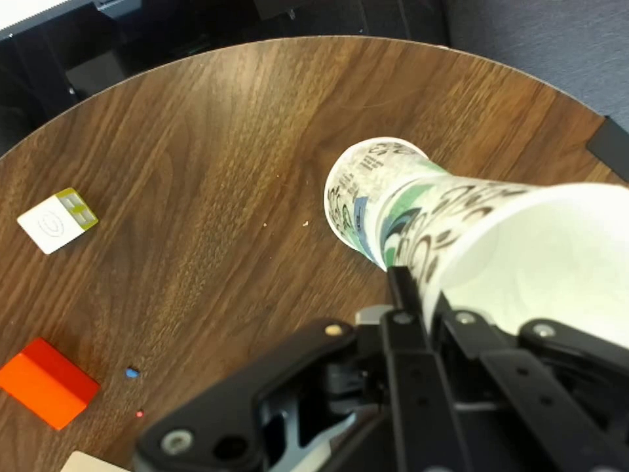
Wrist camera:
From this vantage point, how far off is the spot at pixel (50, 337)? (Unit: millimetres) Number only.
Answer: 363
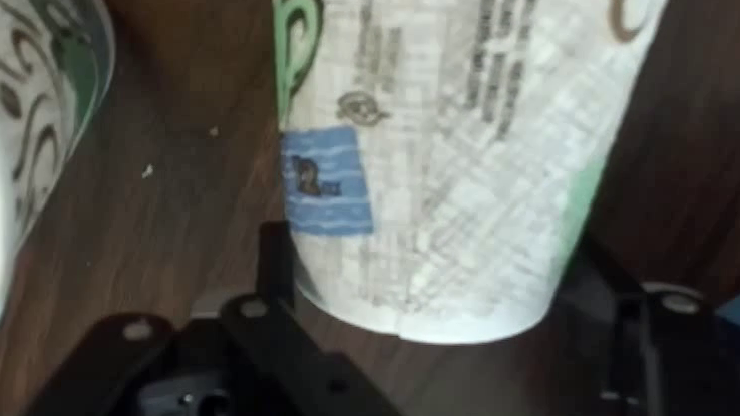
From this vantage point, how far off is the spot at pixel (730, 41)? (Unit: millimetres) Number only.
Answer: 208
